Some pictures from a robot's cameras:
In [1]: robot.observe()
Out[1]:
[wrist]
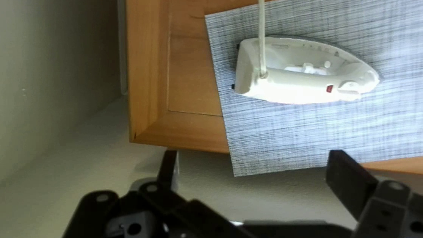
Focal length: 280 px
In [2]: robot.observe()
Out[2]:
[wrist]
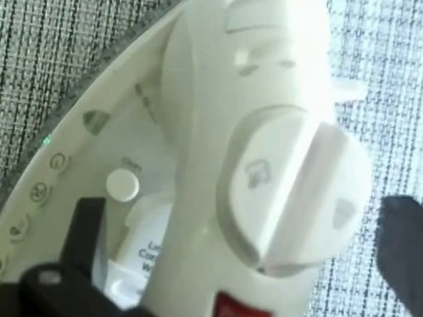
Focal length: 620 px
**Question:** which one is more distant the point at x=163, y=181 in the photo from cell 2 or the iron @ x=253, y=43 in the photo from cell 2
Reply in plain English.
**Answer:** When the point at x=163, y=181 in the photo from cell 2 and the iron @ x=253, y=43 in the photo from cell 2 are compared by camera distance, the farther is the point at x=163, y=181 in the photo from cell 2.

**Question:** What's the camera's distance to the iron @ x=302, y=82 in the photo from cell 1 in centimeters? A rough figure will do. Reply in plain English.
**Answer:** The camera depth at the iron @ x=302, y=82 in the photo from cell 1 is 40 centimeters.

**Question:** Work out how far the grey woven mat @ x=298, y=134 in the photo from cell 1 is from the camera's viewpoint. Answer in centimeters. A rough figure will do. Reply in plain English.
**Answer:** The grey woven mat @ x=298, y=134 in the photo from cell 1 has a depth from the camera of 56 centimeters.

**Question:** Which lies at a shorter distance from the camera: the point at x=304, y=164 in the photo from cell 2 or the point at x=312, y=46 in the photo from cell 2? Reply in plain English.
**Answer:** Between the point at x=304, y=164 in the photo from cell 2 and the point at x=312, y=46 in the photo from cell 2, the one that comes first in depth is the point at x=304, y=164 in the photo from cell 2.

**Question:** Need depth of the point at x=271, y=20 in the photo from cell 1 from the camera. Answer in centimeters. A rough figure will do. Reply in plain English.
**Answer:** The depth of the point at x=271, y=20 in the photo from cell 1 is 48 centimeters.

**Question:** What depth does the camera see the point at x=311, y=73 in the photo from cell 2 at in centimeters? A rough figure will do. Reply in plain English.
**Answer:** The distance from the camera to the point at x=311, y=73 in the photo from cell 2 is 15 centimeters.

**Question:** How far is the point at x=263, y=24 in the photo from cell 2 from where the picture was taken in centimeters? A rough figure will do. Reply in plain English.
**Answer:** The range from the camera to the point at x=263, y=24 in the photo from cell 2 is 16 centimeters.

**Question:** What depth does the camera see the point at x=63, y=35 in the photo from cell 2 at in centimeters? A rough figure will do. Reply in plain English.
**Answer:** Measured from the camera, the point at x=63, y=35 in the photo from cell 2 is 23 centimeters away.

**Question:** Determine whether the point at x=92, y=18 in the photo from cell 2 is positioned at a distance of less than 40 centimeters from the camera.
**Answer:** yes

